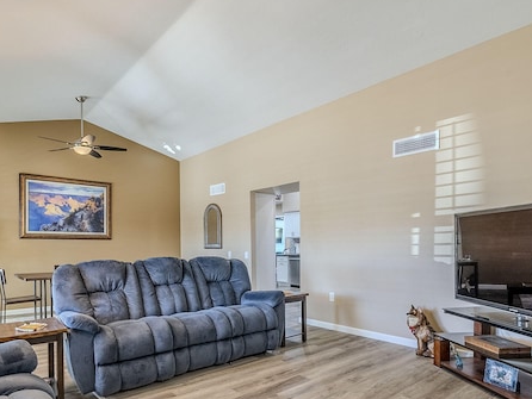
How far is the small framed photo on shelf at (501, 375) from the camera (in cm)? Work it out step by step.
Edges: (484, 369), (518, 381)
Actual span ≈ 27.8 cm
Span in the image = sqrt((518 - 484)^2 + (381 - 369)^2) = 36 px
Focal length ≈ 350 px
Depth = focal length * actual span / span in the image = 350 * 27.8 / 36 = 270.3 cm
